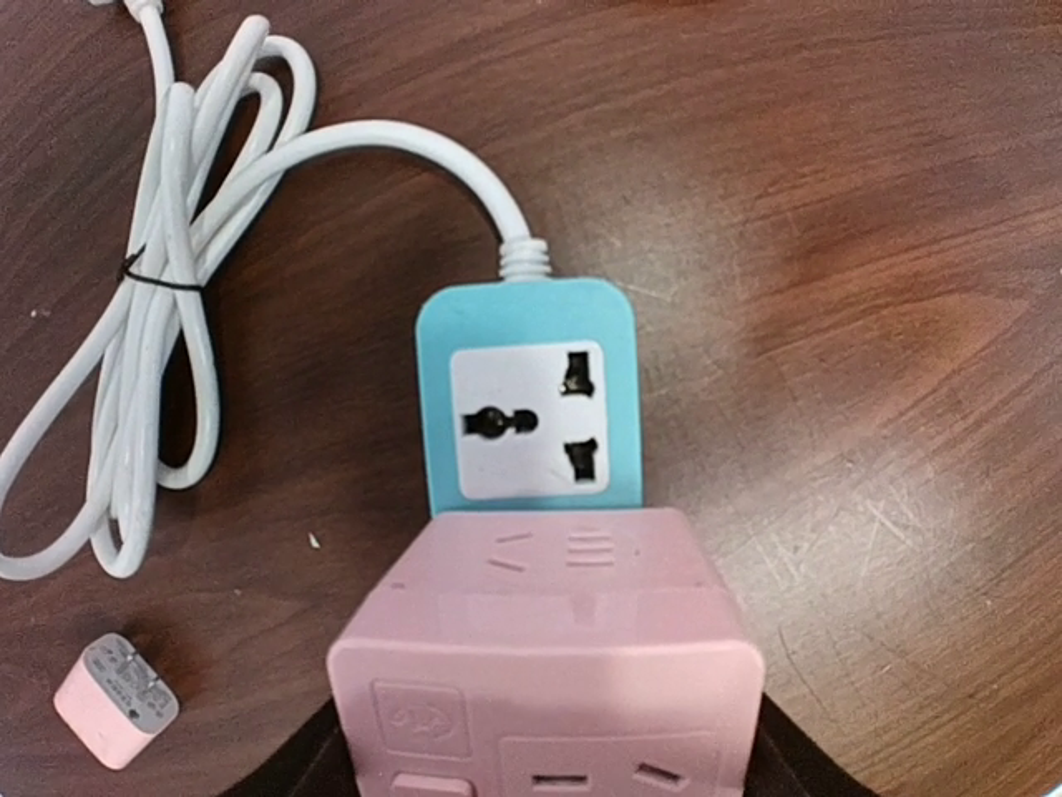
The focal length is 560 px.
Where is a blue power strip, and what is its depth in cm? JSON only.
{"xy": [495, 344], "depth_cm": 12.1}
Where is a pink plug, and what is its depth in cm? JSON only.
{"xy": [536, 655], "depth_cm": 6.5}
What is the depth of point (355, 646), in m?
0.067
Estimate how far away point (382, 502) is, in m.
0.158
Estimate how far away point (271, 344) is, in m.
0.154
